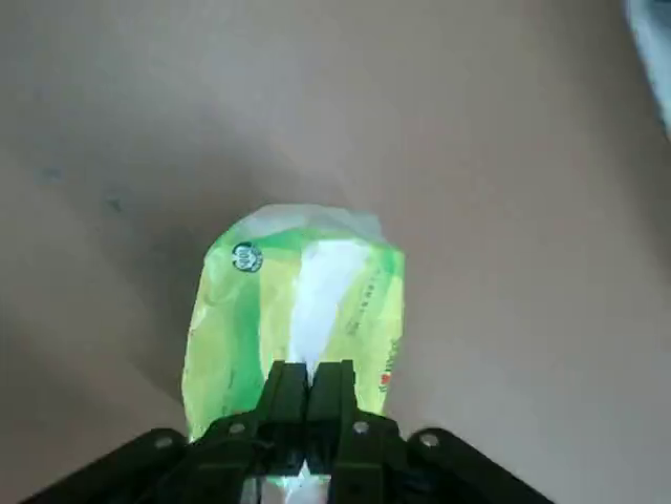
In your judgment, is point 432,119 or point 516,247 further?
point 516,247

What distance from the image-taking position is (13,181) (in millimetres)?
203

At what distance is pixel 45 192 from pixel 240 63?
0.397ft

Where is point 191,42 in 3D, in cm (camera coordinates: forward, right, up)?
(20.7, -7.6, 11.0)

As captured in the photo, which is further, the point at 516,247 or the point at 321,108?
the point at 516,247

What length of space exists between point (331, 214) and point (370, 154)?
0.163 feet

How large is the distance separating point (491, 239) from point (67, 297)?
0.257 m

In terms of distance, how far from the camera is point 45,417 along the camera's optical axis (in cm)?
23.0

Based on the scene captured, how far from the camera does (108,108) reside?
205 mm

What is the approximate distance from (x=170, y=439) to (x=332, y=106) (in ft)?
0.620

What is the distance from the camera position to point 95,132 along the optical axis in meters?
0.206

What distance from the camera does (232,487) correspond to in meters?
0.078

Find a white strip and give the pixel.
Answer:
(322, 300)

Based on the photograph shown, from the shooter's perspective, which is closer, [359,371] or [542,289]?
[359,371]

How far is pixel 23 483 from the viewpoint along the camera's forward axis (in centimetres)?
23.5

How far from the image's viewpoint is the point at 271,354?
201mm

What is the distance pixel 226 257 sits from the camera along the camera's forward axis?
0.196 m

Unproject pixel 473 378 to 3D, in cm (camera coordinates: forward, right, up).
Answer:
(29.0, 9.7, -8.8)
